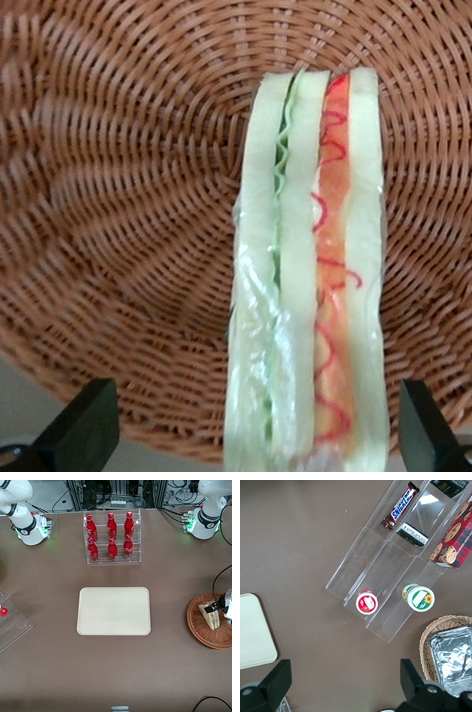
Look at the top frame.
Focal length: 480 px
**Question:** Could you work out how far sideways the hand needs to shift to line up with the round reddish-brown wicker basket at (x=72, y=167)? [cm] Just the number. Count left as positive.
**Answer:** 9.5

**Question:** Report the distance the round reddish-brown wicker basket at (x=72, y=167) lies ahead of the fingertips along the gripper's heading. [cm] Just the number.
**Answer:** 7.8

